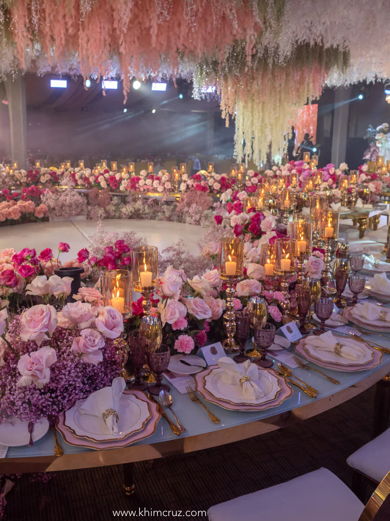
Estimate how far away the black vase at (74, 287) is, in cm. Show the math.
Edges: (69, 266), (69, 302)
Physical size across the view ≈ 17.6 cm
Size in the image = 302 - 266 = 36 px
Focal length ≈ 420 px
Depth = focal length * physical size / size in the image = 420 * 17.6 / 36 = 205.3 cm
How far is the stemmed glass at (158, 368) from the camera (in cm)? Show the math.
Edges: (158, 343), (158, 394)
Physical size across the view ≈ 15.0 cm
Size in the image = 394 - 343 = 51 px
Depth = focal length * physical size / size in the image = 420 * 15.0 / 51 = 123.5 cm
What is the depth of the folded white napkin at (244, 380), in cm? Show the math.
Edges: (223, 357), (263, 396)
Physical size across the view ≈ 16.9 cm
Size in the image = sqrt((263 - 223)^2 + (396 - 357)^2) = 56 px
Depth = focal length * physical size / size in the image = 420 * 16.9 / 56 = 126.7 cm
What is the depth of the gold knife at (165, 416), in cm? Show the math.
Edges: (149, 394), (179, 435)
Physical size across the view ≈ 13.5 cm
Size in the image = sqrt((179 - 149)^2 + (435 - 394)^2) = 51 px
Depth = focal length * physical size / size in the image = 420 * 13.5 / 51 = 111.2 cm
